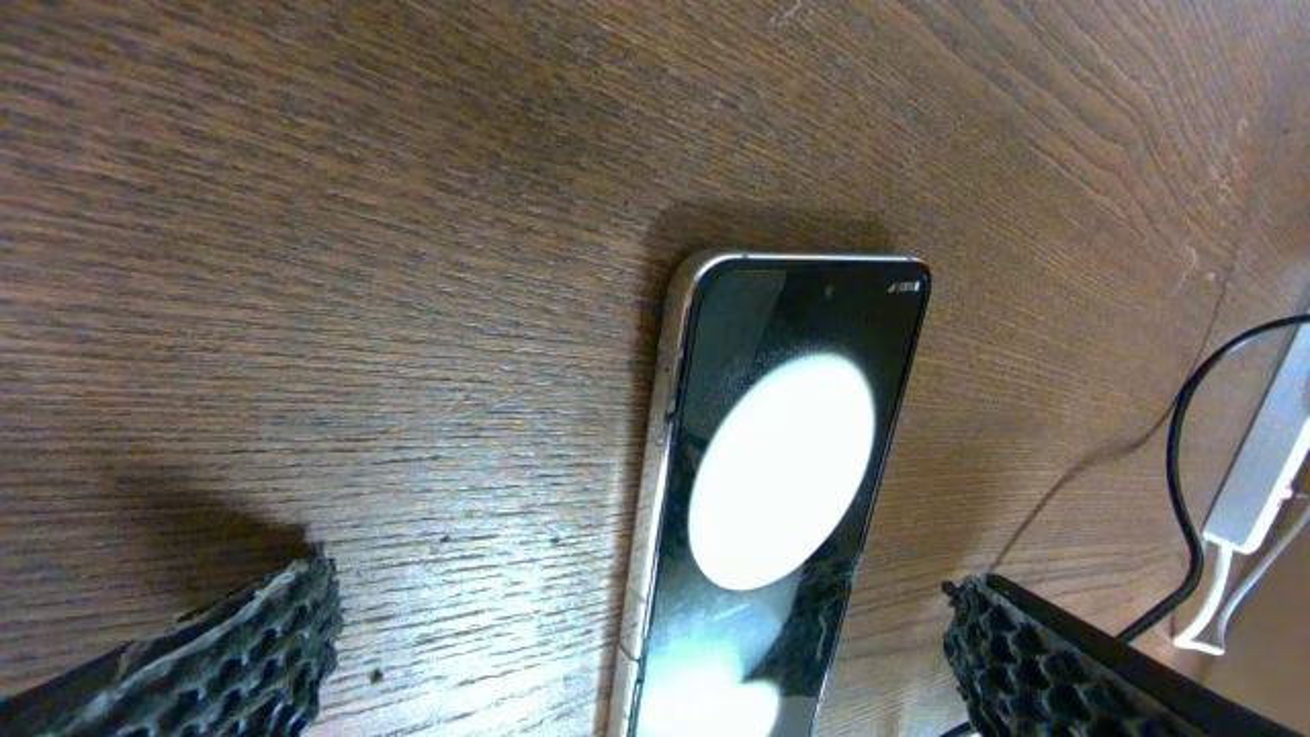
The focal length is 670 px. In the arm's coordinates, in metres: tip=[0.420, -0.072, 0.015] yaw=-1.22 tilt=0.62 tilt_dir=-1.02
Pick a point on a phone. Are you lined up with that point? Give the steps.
Phone: at (789, 334)
Where the gripper would land, going straight down: (552, 511)
Gap right in the picture ~ 0.047 m
Gap up in the picture ~ 0.027 m
Picture right, in the arm's axes = (cos(yaw), sin(yaw)) = (cos(-1.22), sin(-1.22)) = (0.344, -0.939)
Picture up, in the arm's axes = (-sin(yaw), cos(yaw)) = (0.939, 0.344)
Move = gap right * picture right + gap up * picture up = 0.047 * (0.344, -0.939) + 0.027 * (0.939, 0.344) = (0.042, -0.035) m
New position = tip + move = (0.420, -0.072) + (0.042, -0.035) = (0.462, -0.107) m
Distance to move = sqrt(0.042**2 + (-0.035)**2) = 0.055 m
Lined up (within 0.02 m)? 0.055 >= 0.02, so no
